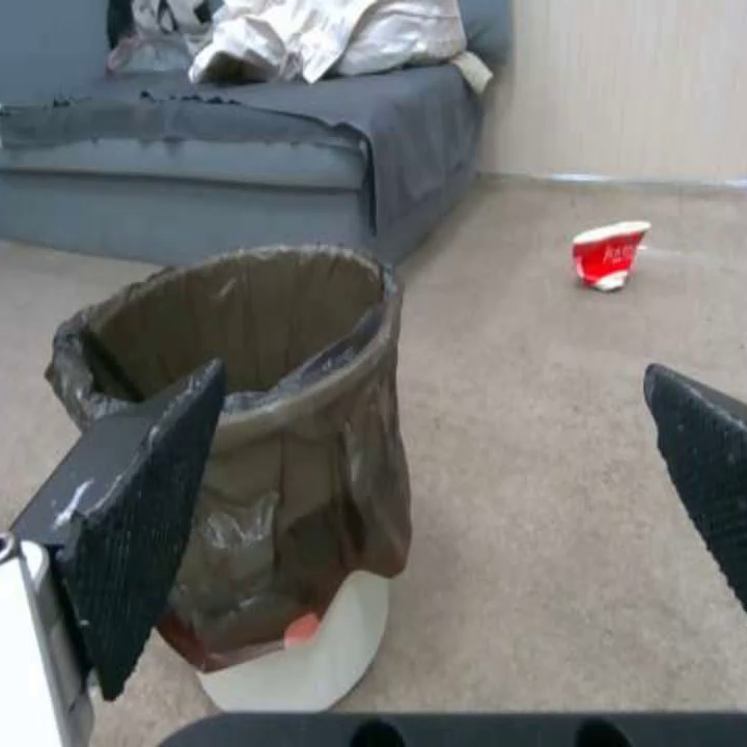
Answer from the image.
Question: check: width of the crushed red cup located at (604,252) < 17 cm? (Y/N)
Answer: Y

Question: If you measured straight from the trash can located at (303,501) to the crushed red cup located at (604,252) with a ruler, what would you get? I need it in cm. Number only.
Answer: 80.0

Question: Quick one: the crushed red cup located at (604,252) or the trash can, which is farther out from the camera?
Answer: crushed red cup

